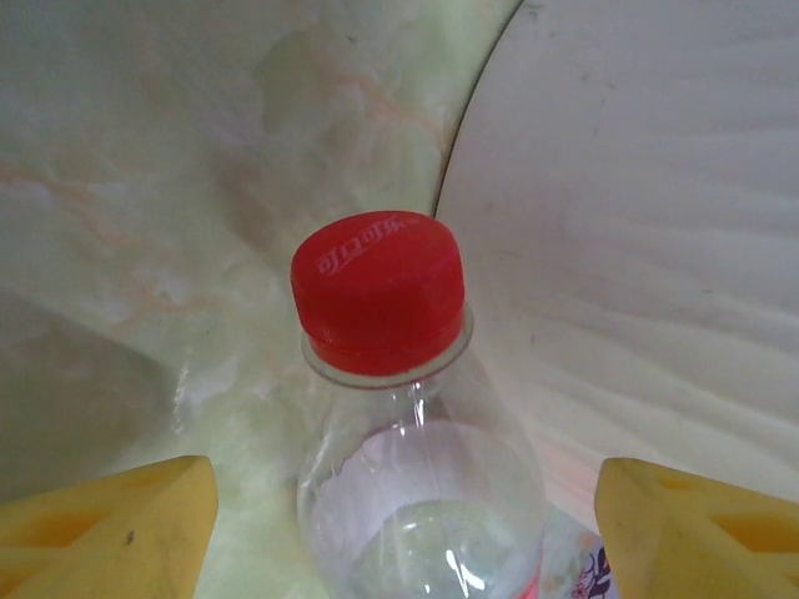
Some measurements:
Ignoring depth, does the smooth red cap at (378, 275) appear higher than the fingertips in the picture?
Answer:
Yep
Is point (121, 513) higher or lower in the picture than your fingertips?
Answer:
Lower
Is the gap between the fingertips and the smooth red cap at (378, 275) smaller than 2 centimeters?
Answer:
Nope
